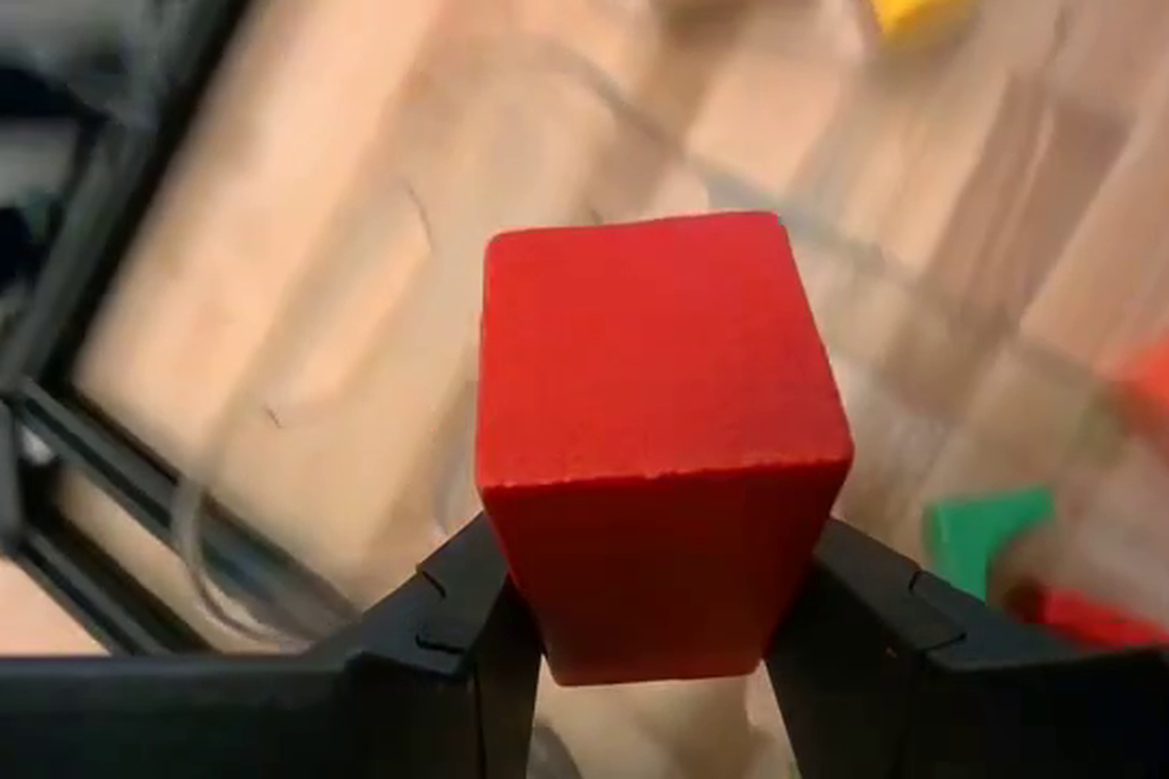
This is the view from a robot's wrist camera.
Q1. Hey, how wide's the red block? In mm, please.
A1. That'd be about 30 millimetres.

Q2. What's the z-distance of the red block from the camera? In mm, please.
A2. Depth: 58 millimetres.

